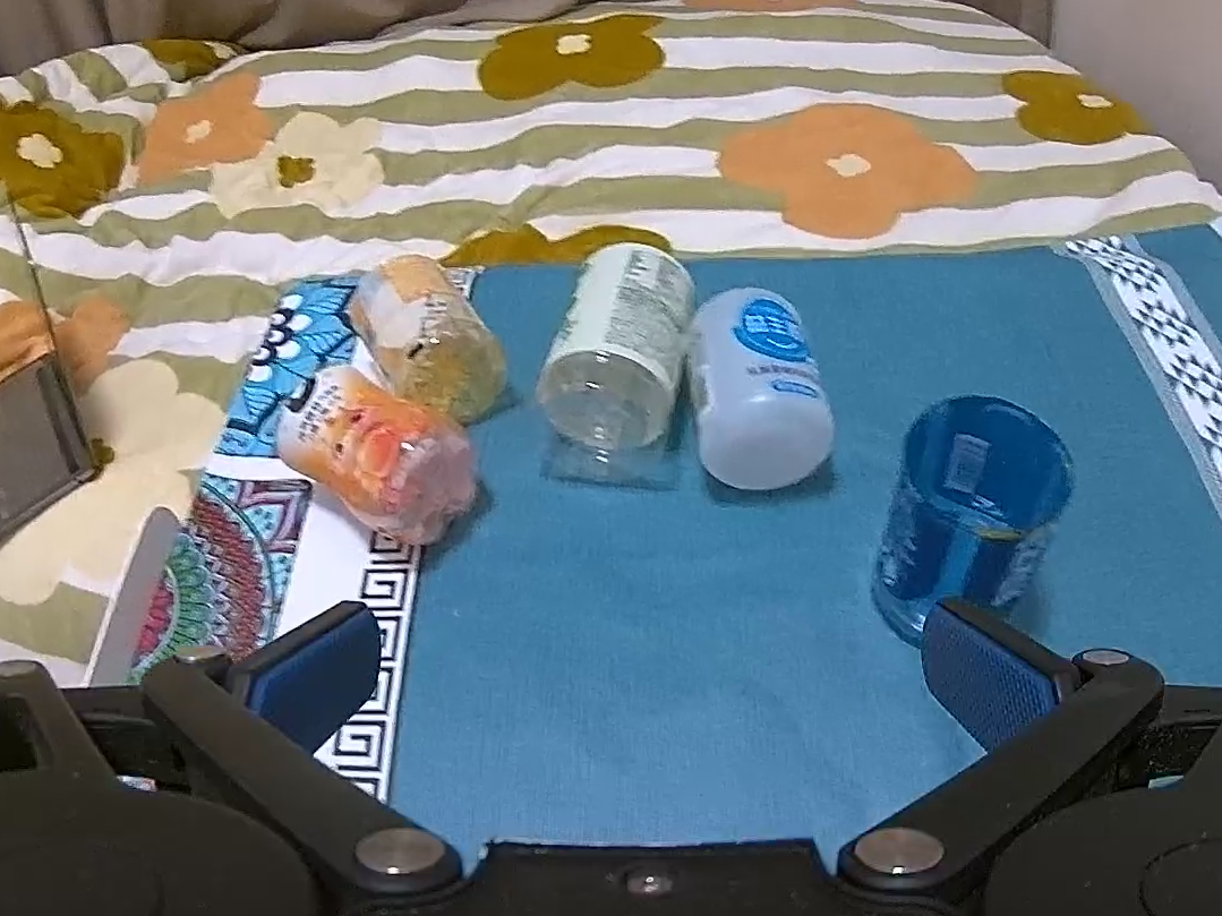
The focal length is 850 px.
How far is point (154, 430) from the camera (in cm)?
69.3
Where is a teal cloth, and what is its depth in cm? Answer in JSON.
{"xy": [725, 650], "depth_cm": 32.8}
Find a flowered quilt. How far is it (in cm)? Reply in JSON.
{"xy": [553, 140], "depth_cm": 97.7}
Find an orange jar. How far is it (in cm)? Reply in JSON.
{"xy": [378, 451], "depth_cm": 33.8}
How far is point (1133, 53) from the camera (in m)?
1.039
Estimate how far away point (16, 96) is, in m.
1.027
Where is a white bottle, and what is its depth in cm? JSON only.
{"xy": [759, 374], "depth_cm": 35.2}
